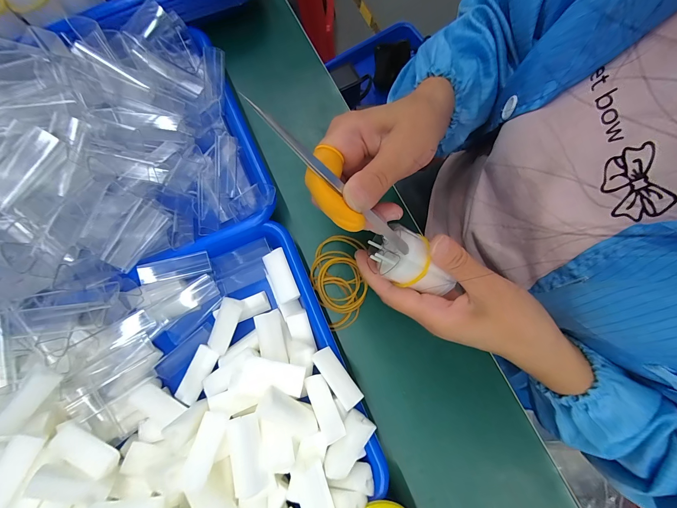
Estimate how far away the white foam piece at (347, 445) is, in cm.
20.8
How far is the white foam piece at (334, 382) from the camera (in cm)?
21.8
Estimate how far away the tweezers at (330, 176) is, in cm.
17.8
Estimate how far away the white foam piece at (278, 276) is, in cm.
25.6
